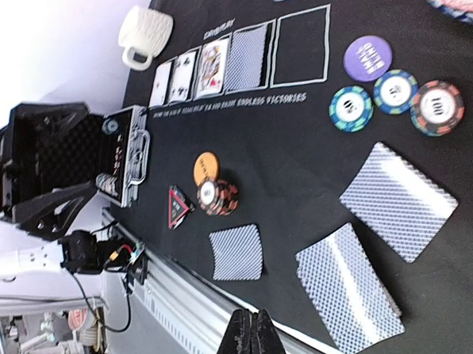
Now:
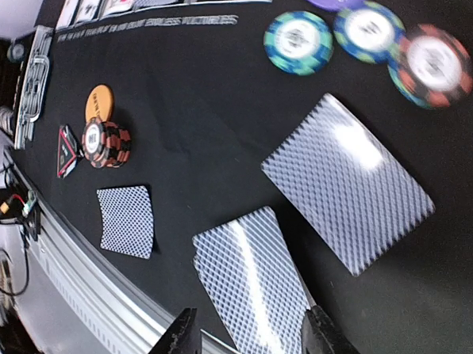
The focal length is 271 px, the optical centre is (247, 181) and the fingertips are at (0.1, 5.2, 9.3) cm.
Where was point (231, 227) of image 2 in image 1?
[323, 243]
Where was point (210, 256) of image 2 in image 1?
[309, 265]
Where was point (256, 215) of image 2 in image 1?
[341, 231]
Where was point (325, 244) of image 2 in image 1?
[388, 245]
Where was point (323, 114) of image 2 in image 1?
[377, 156]
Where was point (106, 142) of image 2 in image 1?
[220, 195]
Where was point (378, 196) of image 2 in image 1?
[419, 205]
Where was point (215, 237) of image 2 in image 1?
[312, 252]
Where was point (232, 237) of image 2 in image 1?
[324, 250]
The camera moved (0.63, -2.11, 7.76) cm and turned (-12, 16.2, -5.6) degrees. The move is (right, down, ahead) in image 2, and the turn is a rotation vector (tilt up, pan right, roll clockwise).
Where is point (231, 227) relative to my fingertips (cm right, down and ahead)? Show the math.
Match in image 1: (323, 243)
Lens distortion: too large to triangulate
Depth by eye ≈ 16.0 cm
Right of the camera = (x - centre x) × depth / focal length = (231 - 247) × 16.0 / 271 = -0.9 cm
Down from the camera = (y - centre y) × depth / focal length = (227 - 181) × 16.0 / 271 = 2.7 cm
From the fingertips = (right, down, depth) - fingertips = (-0.9, 2.7, 16.0) - (0.1, 5.2, 9.3) = (-1.0, -2.5, 6.7) cm
Between the fingers? no
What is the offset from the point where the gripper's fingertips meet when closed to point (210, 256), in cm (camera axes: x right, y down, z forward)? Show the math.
Match in image 1: (309, 265)
Lens distortion: too large to triangulate
Depth by eye ≈ 16.7 cm
Right of the camera ≈ -2.3 cm
Down from the camera ≈ 4.8 cm
From the fingertips = (right, down, depth) - fingertips = (-2.3, 4.8, 16.7) - (0.1, 5.2, 9.3) = (-2.4, -0.4, 7.4) cm
Between the fingers? no
